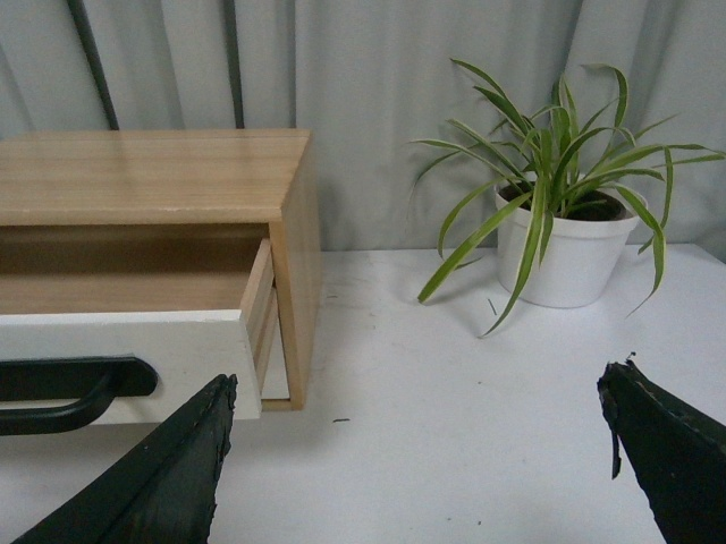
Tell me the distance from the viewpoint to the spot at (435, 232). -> around 694 mm
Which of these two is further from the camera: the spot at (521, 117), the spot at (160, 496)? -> the spot at (521, 117)
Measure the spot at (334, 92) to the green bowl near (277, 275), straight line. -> no green bowl visible
